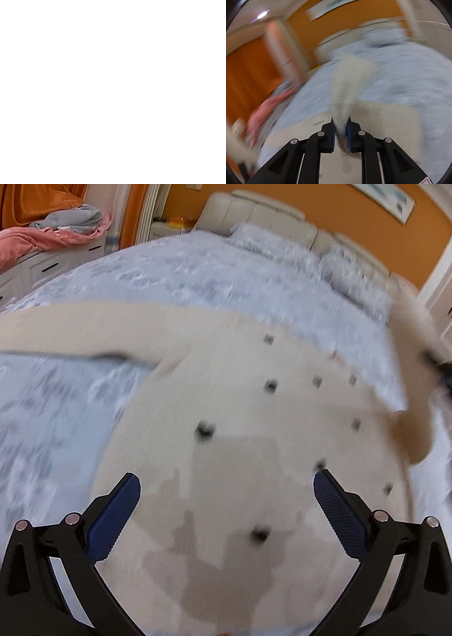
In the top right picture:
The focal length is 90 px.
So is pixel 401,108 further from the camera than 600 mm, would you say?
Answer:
no
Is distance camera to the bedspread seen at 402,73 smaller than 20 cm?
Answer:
no
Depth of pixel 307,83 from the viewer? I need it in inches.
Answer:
Around 41.3 in.
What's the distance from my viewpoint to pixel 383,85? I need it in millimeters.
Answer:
Roughly 412 mm.
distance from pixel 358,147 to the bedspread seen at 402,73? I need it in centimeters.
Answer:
About 51.7 cm.
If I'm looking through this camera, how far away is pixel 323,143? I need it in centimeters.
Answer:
Approximately 7.4 cm.
